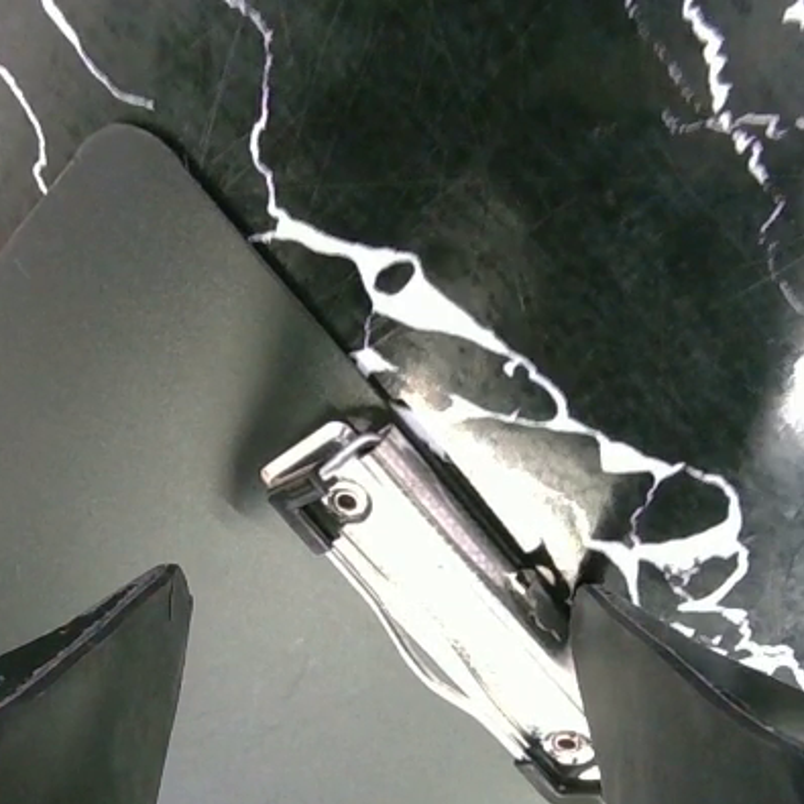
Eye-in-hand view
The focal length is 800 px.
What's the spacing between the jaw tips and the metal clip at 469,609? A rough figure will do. 2 centimetres
